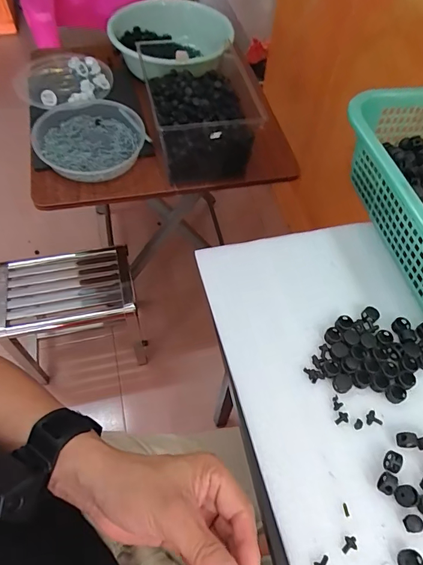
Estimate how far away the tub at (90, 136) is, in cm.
85.5
